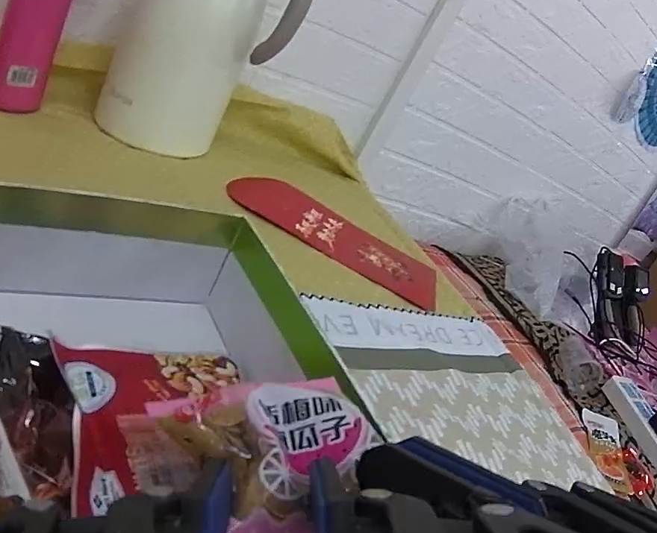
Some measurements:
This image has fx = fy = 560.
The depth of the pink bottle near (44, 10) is 428 mm.
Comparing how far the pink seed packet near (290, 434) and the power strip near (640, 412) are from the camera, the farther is the power strip.
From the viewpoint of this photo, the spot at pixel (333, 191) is 653 mm away.
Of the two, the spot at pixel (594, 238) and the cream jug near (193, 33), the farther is the spot at pixel (594, 238).
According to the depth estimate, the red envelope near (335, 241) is 534 mm from the camera.
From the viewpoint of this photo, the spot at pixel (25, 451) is 185 mm away.
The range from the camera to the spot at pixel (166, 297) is 330 mm.
